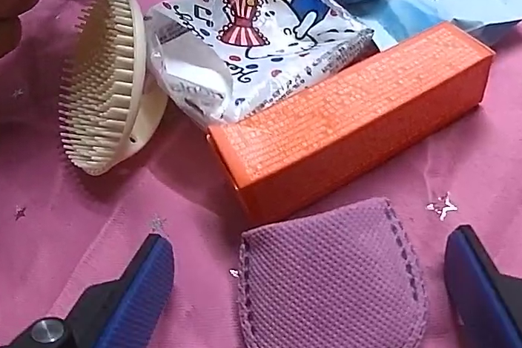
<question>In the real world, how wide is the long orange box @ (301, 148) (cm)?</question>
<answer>Around 3.0 cm, I'd say.</answer>
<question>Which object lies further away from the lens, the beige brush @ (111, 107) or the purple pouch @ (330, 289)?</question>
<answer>The farther one is the beige brush.</answer>
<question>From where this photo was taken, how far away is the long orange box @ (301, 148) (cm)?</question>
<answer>The camera is 12.0 cm from the long orange box @ (301, 148).</answer>
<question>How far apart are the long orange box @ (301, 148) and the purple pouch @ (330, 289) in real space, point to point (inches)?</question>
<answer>Close to 1.5 in.</answer>
